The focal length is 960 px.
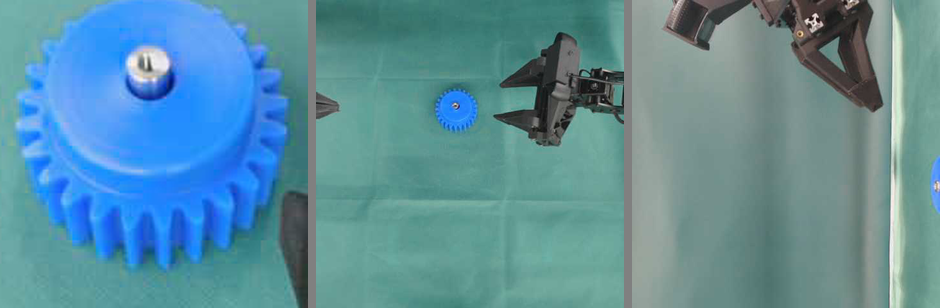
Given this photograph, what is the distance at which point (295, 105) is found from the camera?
1.028ft

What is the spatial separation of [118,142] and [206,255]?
53 mm

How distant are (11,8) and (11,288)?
0.103 m

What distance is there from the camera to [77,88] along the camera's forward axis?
266 millimetres

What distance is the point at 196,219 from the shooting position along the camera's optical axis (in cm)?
26.5

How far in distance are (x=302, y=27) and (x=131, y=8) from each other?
2.94 inches

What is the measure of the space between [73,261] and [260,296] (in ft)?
0.188

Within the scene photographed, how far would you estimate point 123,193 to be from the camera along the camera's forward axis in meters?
0.264

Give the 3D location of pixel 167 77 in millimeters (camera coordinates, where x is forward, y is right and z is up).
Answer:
(262, 4, 21)

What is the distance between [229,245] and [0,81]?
0.095 meters

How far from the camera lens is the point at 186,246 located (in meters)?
0.287

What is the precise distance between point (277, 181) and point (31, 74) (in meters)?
0.083

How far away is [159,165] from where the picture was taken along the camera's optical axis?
0.834 ft

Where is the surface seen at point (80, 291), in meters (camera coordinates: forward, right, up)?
(0.285, -0.022, -0.041)

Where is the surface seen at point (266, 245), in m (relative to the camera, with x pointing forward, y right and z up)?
(0.291, 0.034, -0.028)

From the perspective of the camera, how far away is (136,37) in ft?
0.899

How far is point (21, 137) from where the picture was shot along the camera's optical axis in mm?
280

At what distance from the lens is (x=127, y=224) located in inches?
10.41
